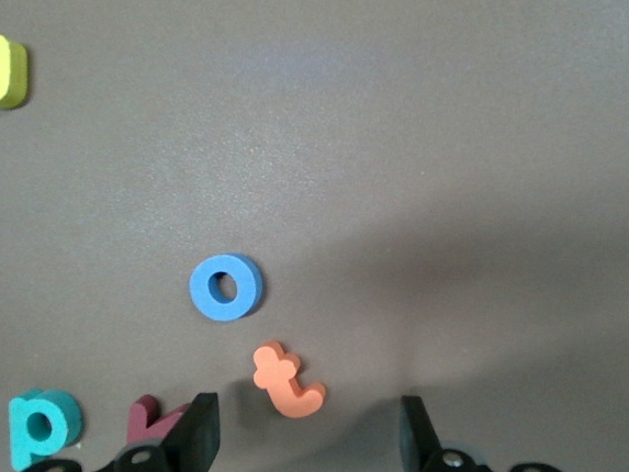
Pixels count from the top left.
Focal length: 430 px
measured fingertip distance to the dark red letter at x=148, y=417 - 6.3 cm
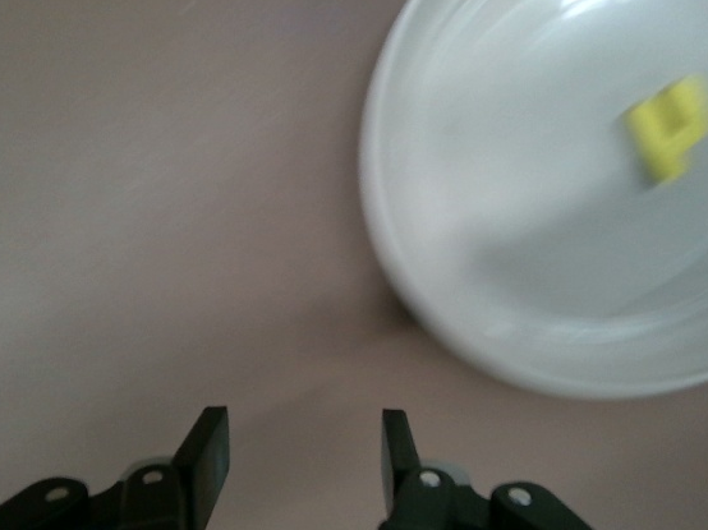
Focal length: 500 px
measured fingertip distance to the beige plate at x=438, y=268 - 8.9 cm
